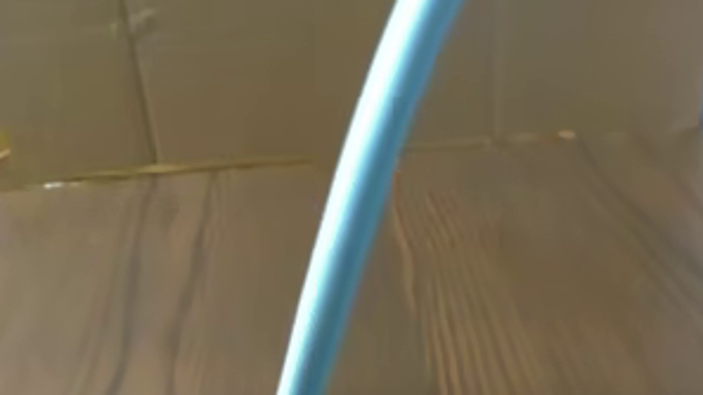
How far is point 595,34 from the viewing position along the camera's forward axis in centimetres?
84.5

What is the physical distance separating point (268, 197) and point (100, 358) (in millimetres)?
280

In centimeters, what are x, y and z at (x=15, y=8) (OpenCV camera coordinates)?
(-36.4, -20.7, 79.3)

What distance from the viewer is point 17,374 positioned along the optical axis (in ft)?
1.941

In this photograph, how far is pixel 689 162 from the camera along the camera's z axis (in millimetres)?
831

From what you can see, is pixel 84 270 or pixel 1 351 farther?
pixel 84 270

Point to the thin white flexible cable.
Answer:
(387, 150)

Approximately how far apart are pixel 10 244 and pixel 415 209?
1.391 feet

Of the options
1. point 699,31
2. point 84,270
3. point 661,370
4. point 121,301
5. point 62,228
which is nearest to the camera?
point 661,370

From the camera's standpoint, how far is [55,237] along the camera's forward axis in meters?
0.781

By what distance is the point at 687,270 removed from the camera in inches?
26.35

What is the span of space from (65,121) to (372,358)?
0.487m

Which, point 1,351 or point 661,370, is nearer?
point 661,370

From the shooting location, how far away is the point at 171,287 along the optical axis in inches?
27.15

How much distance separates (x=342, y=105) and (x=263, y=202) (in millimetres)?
146

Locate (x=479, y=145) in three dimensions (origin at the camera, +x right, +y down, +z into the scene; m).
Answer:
(0.139, -0.058, 0.897)

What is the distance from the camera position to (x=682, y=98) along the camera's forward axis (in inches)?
34.81

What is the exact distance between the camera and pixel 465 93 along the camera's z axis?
2.859 feet
